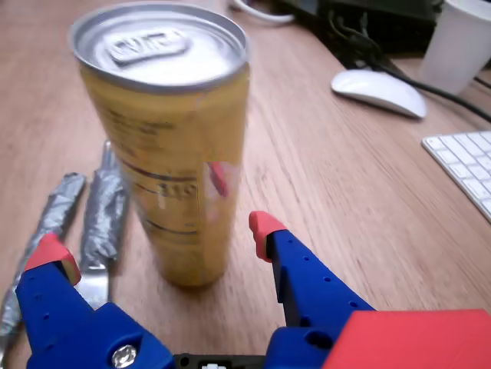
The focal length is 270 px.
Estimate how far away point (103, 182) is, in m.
0.233
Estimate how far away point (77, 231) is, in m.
0.226
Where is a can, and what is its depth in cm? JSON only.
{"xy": [173, 146], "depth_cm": 9.9}
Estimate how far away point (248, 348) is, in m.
0.178
